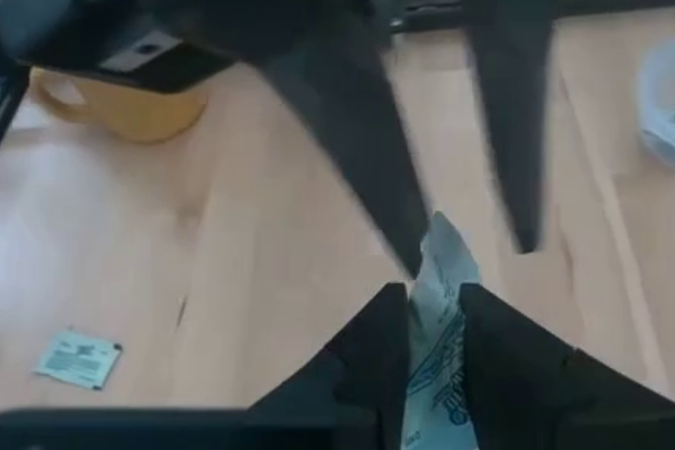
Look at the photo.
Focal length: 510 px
Question: Is the width of the small whitish green-printed paper sachet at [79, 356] larger than 0.76 inches? True or false?
Answer: true

Question: From the mug at [147, 117], in which camera directions and by how much does the small whitish green-printed paper sachet at [79, 356] lie? Left/right, up/down, forward/back please.
Answer: left 0.6 inches, down 7.6 inches, back 3.0 inches

